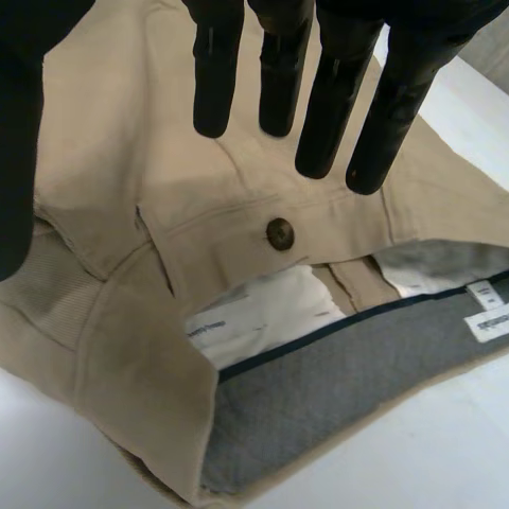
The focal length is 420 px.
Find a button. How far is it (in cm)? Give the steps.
Location: (281, 234)
Endpoints: (266, 234), (294, 234)
Apparent size = 294 − 266 = 28 px
Actual size ≈ 1.7 cm
Distance from the camera = focal length × actual size ÷ apparent size = 420 × 1.7 ÷ 28 = 25.5 cm
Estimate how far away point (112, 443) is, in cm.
15.5
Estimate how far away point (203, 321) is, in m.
0.201
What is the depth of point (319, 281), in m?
0.235
